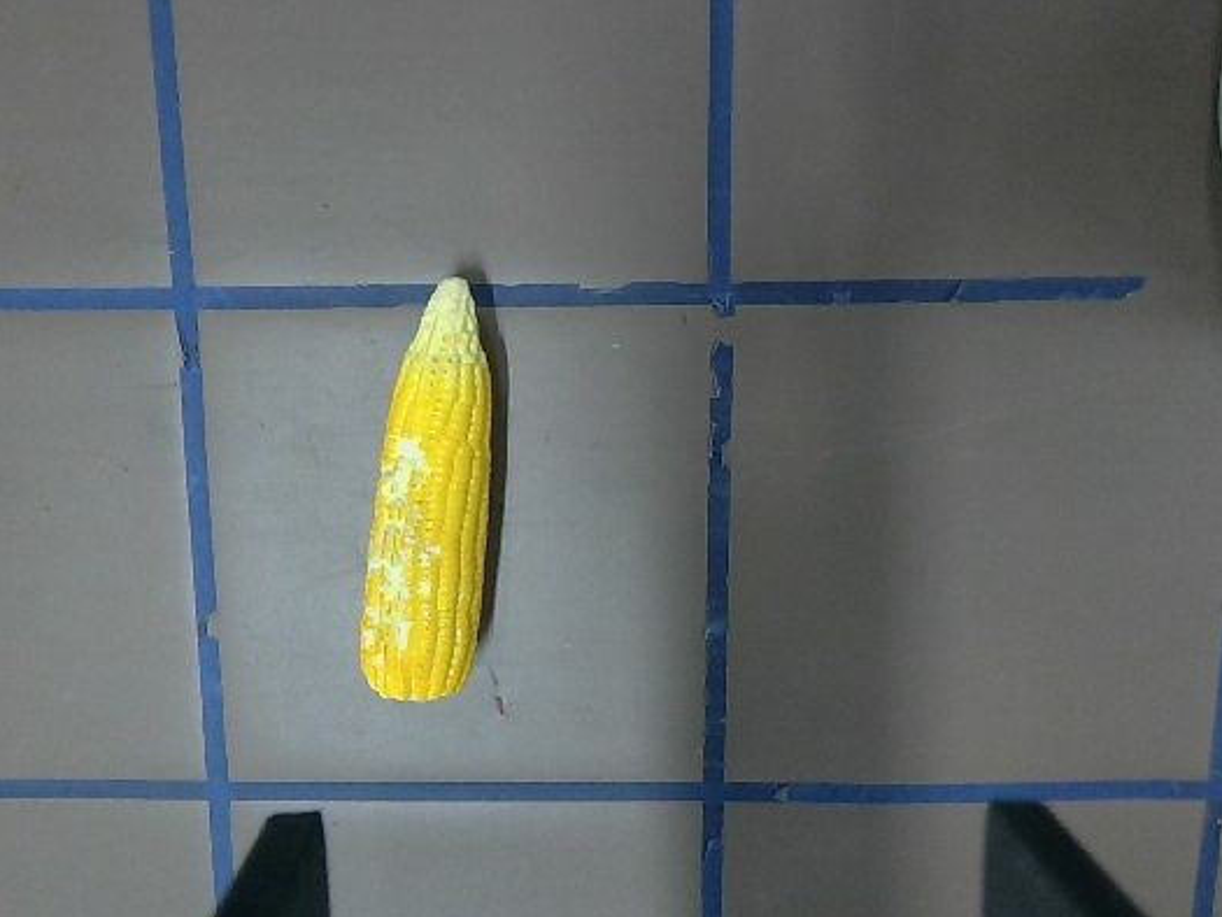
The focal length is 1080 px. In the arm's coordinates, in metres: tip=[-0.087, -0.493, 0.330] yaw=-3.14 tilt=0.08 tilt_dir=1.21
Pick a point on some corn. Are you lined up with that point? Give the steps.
Corn: pixel (429, 529)
Spot straight below the gripper: (610, 444)
Offset right in the image ~ -0.078 m
Offset up in the image ~ -0.032 m
Image right, in the arm's axes = (cos(yaw), sin(yaw)) = (cos(-3.14), sin(-3.14)) = (-1.000, -0.002)
Image up, in the arm's axes = (-sin(yaw), cos(yaw)) = (0.002, -1.000)
Move = offset right * image right + offset up * image up = -0.078 * (-1.000, -0.002) + (-0.032) * (0.002, -1.000) = (0.078, 0.032) m
Goal = tip + move = (-0.087, -0.493) + (0.078, 0.032) = (-0.009, -0.461) m
Distance to move = sqrt(0.078**2 + 0.032**2) = 0.084 m
Lined up (within 0.02 m)? 0.084 >= 0.02, so no
